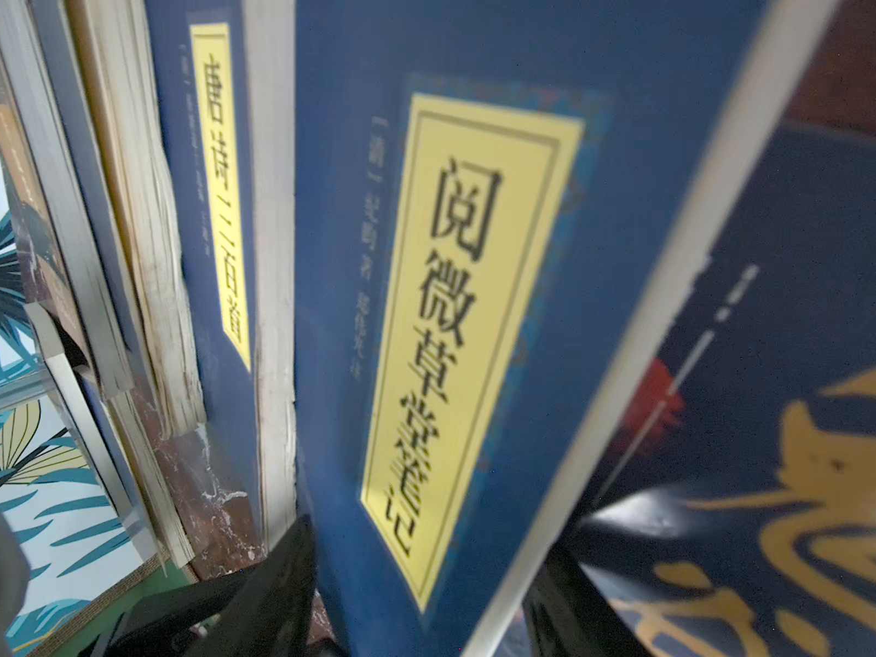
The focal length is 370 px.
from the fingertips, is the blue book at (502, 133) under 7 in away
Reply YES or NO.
YES.

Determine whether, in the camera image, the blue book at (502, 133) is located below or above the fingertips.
Above.

